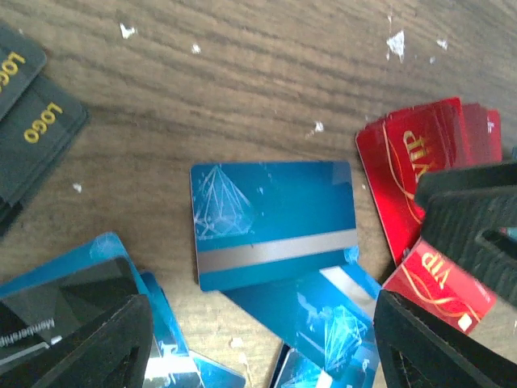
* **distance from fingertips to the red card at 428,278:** 13 cm
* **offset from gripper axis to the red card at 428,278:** 10 cm right and 5 cm down
